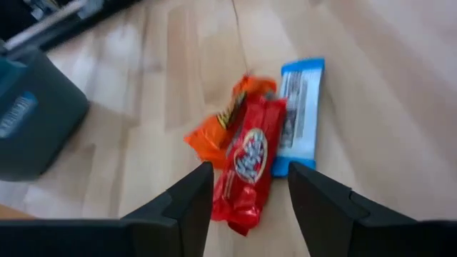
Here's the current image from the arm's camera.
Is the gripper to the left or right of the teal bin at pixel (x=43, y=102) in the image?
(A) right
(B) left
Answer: (A) right
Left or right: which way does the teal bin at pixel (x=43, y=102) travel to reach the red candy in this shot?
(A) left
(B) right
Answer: (B) right
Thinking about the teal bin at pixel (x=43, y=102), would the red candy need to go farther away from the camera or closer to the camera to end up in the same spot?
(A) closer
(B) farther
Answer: (B) farther
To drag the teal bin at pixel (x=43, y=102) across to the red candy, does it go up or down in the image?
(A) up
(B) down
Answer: (B) down
